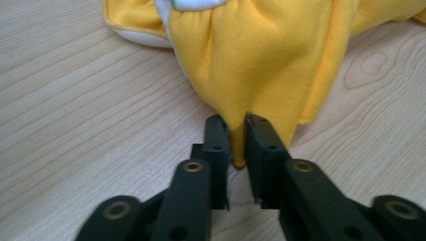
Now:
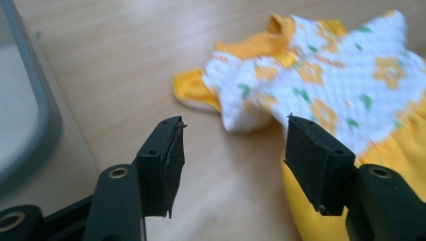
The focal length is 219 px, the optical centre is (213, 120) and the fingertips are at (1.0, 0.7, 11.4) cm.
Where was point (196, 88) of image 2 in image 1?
[141, 10]
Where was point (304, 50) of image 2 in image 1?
out of view
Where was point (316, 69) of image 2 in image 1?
out of view
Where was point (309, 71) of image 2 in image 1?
out of view
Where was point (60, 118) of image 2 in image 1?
out of view
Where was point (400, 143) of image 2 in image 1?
out of view
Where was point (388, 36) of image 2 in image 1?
out of view
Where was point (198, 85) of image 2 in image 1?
[145, 6]
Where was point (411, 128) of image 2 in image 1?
out of view
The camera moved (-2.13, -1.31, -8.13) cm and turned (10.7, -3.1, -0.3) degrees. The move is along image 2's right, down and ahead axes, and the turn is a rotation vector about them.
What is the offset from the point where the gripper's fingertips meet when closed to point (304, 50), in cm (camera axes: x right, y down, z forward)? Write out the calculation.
In image 1: out of view, so can't triangulate
Depth: about 25.1 cm
Right of the camera: about 10.6 cm
Down from the camera: about -8.1 cm
From the fingertips = (right, down, depth) - fingertips = (10.6, -8.1, 25.1) - (1.0, 0.7, 11.4) = (9.6, -8.8, 13.7) cm
Between the fingers? no
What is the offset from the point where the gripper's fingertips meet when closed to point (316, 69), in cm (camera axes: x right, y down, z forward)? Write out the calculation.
In image 1: out of view, so can't triangulate
Depth: about 19.3 cm
Right of the camera = (x - centre x) * depth / focal length = (316 - 213) * 19.3 / 219 = 9.1 cm
Down from the camera = (y - centre y) * depth / focal length = (69 - 120) * 19.3 / 219 = -4.5 cm
From the fingertips = (right, down, depth) - fingertips = (9.1, -4.5, 19.3) - (1.0, 0.7, 11.4) = (8.1, -5.2, 7.9) cm
Between the fingers? no
